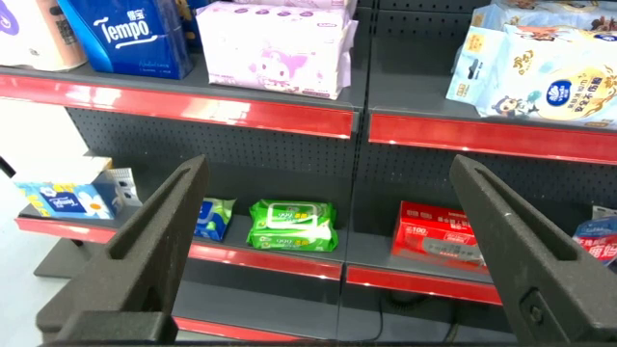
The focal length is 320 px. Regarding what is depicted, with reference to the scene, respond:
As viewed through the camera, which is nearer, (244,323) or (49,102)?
(49,102)

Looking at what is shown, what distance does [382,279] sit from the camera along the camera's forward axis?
69.3 cm

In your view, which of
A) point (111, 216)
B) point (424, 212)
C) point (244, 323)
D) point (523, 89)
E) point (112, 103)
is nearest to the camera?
point (523, 89)

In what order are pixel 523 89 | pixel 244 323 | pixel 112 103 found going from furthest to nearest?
pixel 244 323
pixel 112 103
pixel 523 89

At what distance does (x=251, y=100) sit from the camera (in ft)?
1.48

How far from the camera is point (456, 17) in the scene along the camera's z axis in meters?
0.59

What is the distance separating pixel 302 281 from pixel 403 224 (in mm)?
476

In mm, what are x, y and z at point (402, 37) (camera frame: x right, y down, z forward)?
(189, -279, 627)

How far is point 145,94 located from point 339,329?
795mm

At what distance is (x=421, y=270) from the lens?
68.6cm

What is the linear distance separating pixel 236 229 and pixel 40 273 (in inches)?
31.54

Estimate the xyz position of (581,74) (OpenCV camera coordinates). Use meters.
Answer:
(0.327, -0.123, 0.377)

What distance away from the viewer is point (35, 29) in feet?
1.58

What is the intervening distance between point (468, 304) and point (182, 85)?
995 mm

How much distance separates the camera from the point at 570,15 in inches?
17.22

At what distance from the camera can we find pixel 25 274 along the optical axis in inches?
42.84

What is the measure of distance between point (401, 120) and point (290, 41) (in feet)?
0.60

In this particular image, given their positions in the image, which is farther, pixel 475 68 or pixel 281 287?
pixel 281 287

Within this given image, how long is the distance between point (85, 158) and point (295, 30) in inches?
24.30

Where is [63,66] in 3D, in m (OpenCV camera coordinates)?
(-0.386, -0.179, 0.508)

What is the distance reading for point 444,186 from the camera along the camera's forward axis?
0.84 m

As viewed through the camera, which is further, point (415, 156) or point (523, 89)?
point (415, 156)

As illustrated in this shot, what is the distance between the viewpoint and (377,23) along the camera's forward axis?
61.7 centimetres
